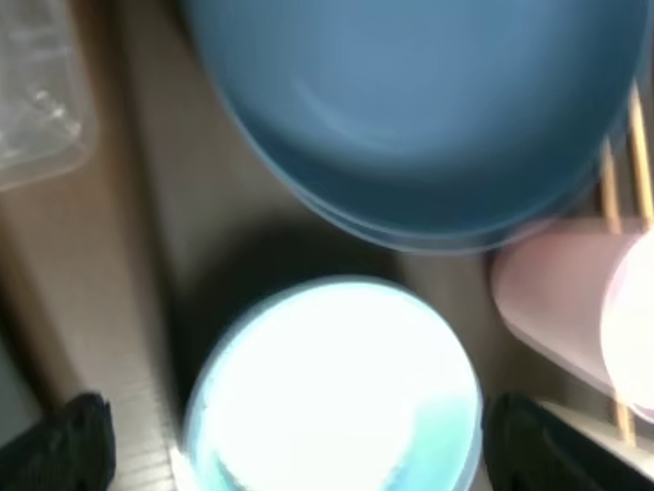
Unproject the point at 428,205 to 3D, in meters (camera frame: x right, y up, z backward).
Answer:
(0.044, 0.018, -0.256)

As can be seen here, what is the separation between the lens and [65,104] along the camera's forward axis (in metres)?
0.217

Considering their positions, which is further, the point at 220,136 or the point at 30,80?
the point at 220,136

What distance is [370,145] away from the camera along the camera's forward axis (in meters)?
0.266

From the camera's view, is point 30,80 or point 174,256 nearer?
point 30,80

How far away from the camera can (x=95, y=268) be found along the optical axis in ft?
0.759

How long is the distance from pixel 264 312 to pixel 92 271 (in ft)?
0.246

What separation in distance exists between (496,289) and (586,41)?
0.126 meters

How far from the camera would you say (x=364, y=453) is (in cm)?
27.1

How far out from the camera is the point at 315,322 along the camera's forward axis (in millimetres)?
250

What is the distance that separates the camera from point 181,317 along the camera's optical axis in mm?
246

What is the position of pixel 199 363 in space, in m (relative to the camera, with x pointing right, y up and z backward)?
(-0.057, -0.052, -0.252)

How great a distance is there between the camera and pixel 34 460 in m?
0.070

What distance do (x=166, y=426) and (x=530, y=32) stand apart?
0.832 feet

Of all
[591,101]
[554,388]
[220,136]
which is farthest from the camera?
[554,388]

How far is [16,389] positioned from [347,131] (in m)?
0.178

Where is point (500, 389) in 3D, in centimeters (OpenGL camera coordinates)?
(9.1, -7.6, -31.2)

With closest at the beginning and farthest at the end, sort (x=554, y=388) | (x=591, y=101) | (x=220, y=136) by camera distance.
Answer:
1. (x=220, y=136)
2. (x=591, y=101)
3. (x=554, y=388)

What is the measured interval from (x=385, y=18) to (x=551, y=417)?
0.218 meters

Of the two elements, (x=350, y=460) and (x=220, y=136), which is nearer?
(x=220, y=136)

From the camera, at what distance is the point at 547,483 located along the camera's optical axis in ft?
0.247

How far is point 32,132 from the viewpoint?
0.700 feet

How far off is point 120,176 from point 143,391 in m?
0.093
